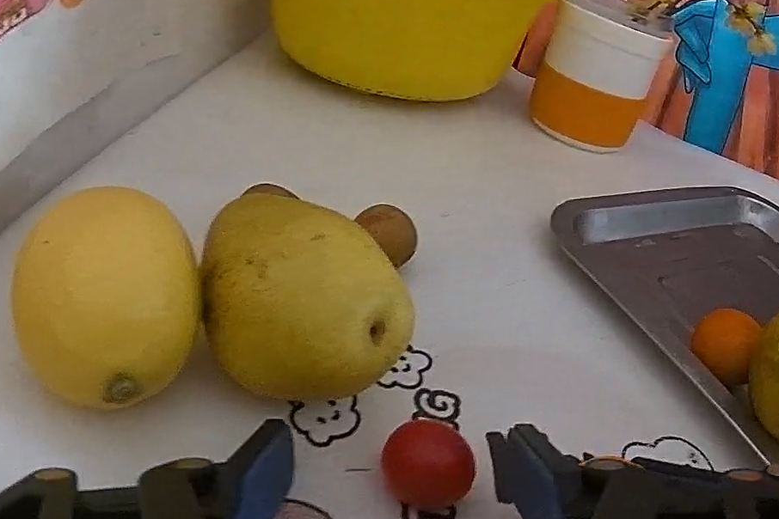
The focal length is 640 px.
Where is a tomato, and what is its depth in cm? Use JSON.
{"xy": [427, 463], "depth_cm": 15.3}
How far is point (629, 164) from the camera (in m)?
0.414
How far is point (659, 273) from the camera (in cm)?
29.3
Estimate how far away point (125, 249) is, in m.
0.144
